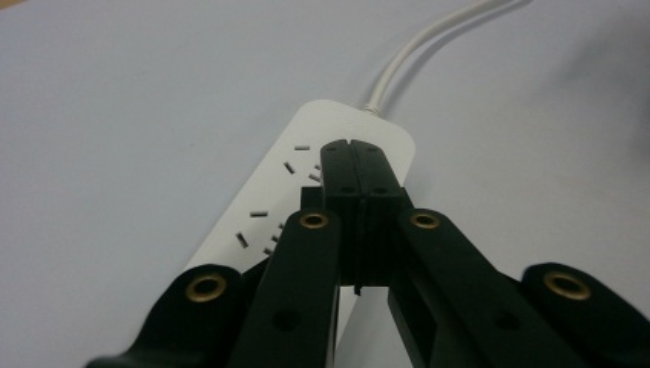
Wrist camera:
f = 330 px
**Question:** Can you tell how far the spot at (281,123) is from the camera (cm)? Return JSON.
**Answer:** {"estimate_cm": 22}

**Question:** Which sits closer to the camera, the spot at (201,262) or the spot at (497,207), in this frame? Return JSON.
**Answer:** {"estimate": "spot at (201,262)"}

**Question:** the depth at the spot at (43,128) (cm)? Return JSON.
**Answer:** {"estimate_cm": 21}

